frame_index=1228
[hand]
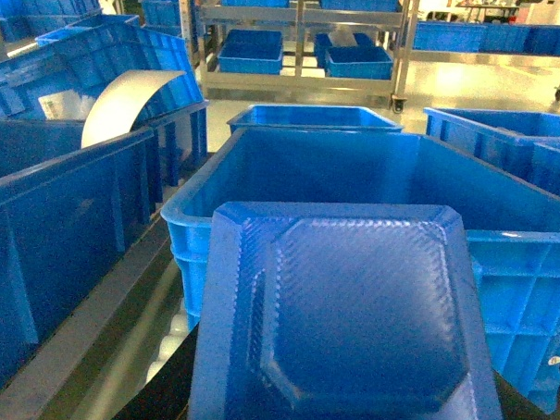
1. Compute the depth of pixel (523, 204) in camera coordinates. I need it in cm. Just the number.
35.3
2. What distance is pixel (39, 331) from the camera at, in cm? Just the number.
35.8
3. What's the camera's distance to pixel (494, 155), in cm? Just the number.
68.6
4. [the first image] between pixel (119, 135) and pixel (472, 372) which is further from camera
pixel (119, 135)
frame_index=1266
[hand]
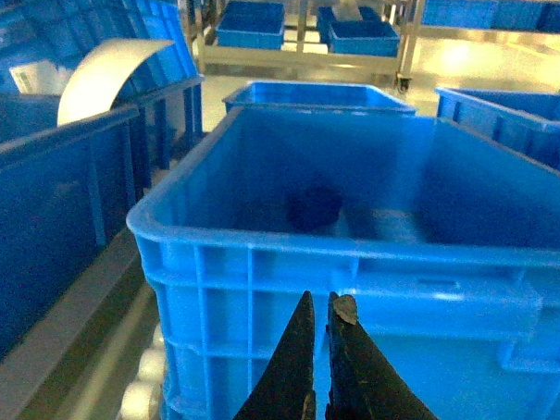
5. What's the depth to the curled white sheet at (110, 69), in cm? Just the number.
50.9
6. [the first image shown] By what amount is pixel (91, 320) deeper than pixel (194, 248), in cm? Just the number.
12.0
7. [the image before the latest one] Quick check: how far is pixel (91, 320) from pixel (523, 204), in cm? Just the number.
43.9
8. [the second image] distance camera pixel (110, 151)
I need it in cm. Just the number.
48.4
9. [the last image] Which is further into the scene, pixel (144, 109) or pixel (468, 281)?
pixel (144, 109)
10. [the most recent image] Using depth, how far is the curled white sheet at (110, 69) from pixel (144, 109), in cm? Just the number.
9.5
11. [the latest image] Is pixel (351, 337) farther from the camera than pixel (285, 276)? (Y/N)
N
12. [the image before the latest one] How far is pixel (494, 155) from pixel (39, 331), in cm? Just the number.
74.1
